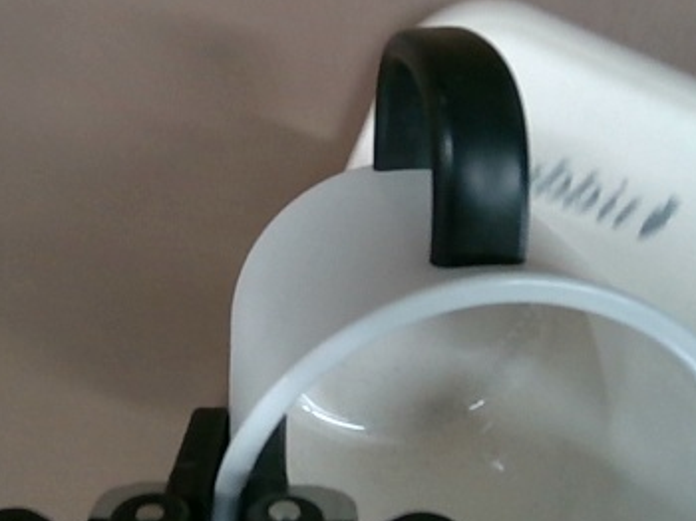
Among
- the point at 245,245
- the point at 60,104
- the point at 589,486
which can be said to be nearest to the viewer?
the point at 589,486

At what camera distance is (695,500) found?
0.507ft

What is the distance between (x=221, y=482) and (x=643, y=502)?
0.09 m

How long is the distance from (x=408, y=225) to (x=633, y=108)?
0.15 metres

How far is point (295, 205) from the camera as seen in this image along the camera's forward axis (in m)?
0.19

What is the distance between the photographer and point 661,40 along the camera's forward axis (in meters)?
0.27

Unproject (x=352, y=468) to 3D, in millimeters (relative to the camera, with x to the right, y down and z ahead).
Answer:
(1, 55, 212)

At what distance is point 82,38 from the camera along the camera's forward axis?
24.2cm

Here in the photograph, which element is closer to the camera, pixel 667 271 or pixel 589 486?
pixel 589 486

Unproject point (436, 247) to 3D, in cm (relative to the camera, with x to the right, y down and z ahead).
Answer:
(1.4, -0.2, 12.8)

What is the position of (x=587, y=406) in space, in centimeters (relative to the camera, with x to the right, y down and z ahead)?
(5.5, 3.4, 18.8)

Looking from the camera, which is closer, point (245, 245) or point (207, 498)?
point (207, 498)

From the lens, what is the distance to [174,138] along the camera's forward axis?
0.839 feet

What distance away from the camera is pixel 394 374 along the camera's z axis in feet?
0.71

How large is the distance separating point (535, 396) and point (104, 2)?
0.18 m

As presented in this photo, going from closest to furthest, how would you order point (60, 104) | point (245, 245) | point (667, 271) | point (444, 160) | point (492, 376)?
1. point (444, 160)
2. point (492, 376)
3. point (60, 104)
4. point (245, 245)
5. point (667, 271)

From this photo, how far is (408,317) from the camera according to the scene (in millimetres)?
121

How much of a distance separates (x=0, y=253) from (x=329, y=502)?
0.582 ft

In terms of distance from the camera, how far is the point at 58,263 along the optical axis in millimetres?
264

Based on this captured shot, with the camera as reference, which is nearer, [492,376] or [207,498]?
[207,498]

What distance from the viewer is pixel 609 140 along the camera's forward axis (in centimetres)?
27.1

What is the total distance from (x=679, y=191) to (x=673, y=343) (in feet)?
0.55

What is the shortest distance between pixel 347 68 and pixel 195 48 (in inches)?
2.00
